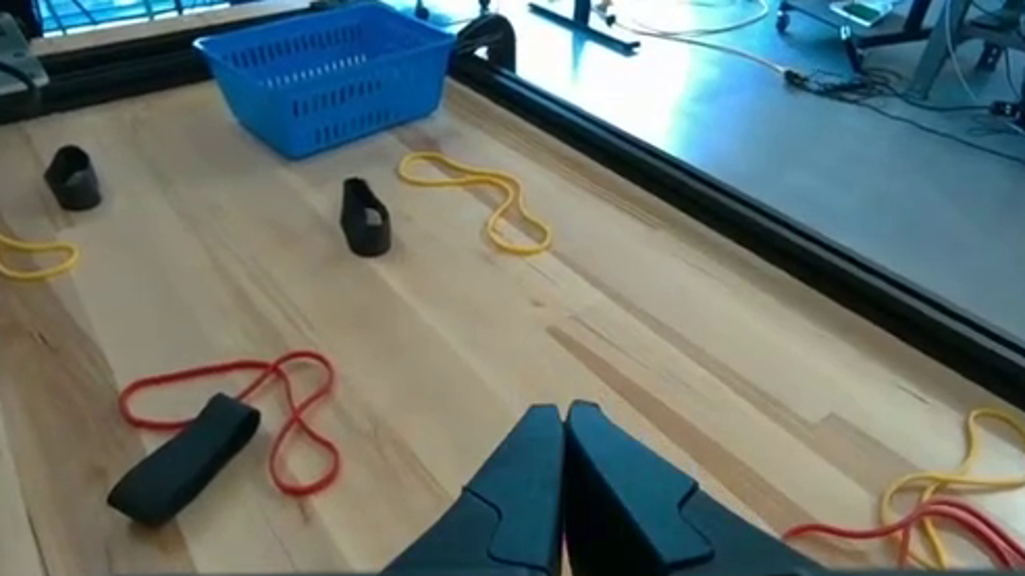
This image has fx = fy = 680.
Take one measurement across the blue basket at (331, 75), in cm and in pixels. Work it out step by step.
Actual size ≈ 15.9 cm
Opposite edges: (228, 103), (449, 52)
Apparent size = √((449 - 228)² + (103 - 52)²) = 227 px
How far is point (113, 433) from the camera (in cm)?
27.7
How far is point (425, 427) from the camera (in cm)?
28.5
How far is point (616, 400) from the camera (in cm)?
29.9
